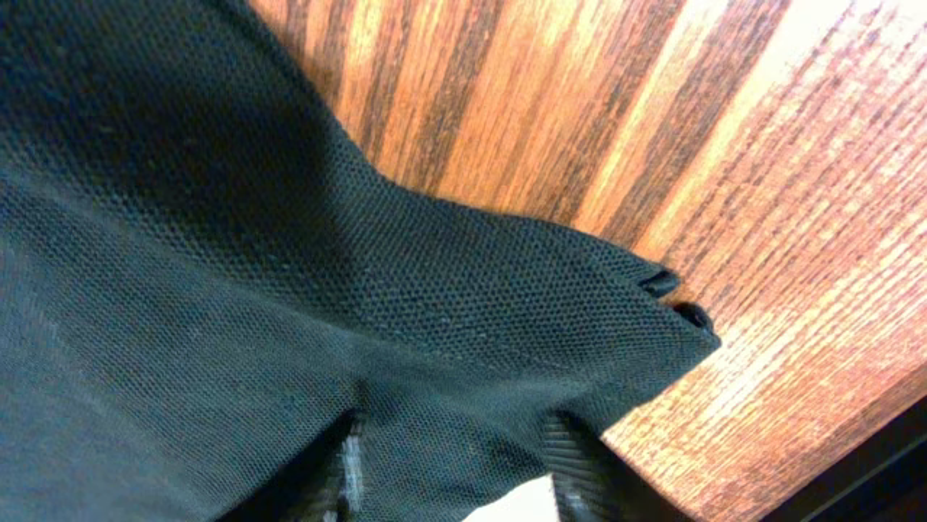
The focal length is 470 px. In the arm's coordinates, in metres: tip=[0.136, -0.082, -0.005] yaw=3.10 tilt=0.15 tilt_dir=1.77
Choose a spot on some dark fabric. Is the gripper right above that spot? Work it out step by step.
Dark fabric: at (236, 280)
Where the gripper would land: (457, 405)
Gap right in the picture: about -0.035 m
Gap up in the picture: about 0.038 m
Picture right, in the arm's axes = (cos(yaw), sin(yaw)) = (cos(3.10), sin(3.10)) = (-0.999, 0.042)
Picture up, in the arm's axes = (-sin(yaw), cos(yaw)) = (-0.042, -0.999)
Move = gap right * picture right + gap up * picture up = -0.035 * (-0.999, 0.042) + 0.038 * (-0.042, -0.999) = (0.033, -0.039) m
Target = tip + move = (0.136, -0.082) + (0.033, -0.039) = (0.169, -0.121) m
Length of the move = sqrt(0.033^2 + (-0.039)^2) = 0.051 m
Lined up (within 0.02 m)? 0.051 >= 0.02, so no
